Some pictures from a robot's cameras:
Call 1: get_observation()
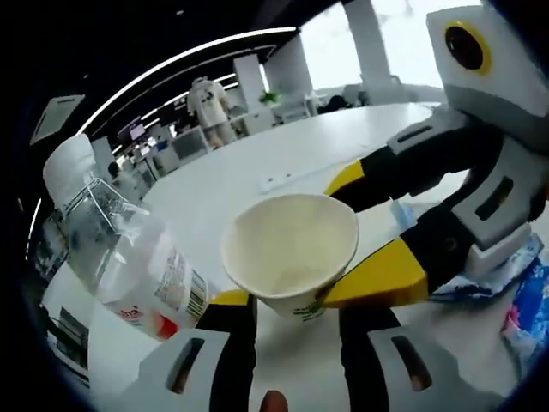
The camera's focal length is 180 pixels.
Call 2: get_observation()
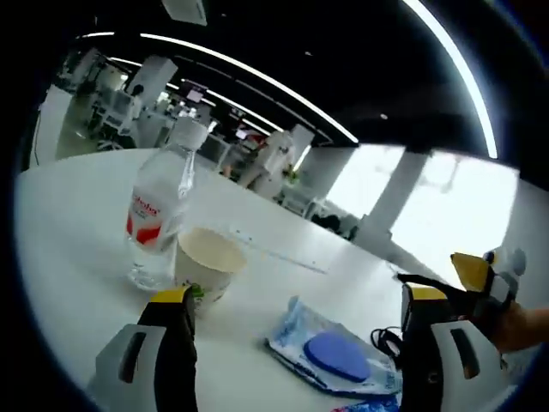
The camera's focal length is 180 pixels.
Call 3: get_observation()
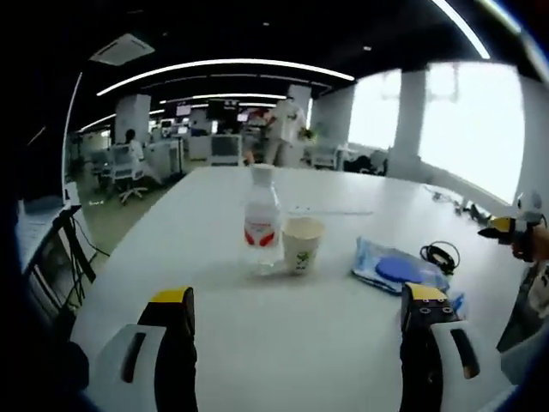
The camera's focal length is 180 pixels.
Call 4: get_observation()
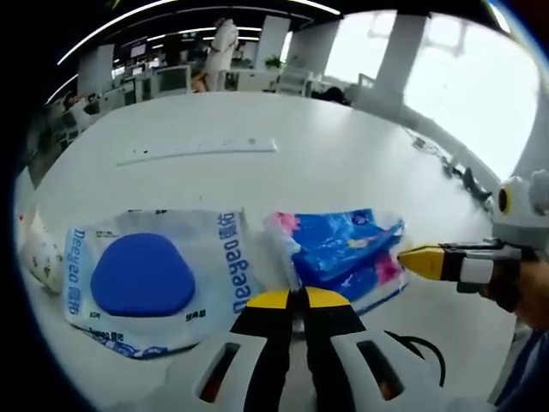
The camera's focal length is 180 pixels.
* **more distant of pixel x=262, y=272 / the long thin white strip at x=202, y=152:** the long thin white strip at x=202, y=152
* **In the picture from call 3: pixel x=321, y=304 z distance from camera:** 24.7 cm
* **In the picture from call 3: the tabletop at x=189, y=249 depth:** 32.3 cm
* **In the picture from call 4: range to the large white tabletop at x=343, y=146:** 37.5 cm
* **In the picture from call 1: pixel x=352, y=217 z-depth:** 9.2 cm
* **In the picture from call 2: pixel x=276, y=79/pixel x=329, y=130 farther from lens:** pixel x=329, y=130
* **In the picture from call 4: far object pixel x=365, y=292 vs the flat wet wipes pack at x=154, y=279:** pixel x=365, y=292
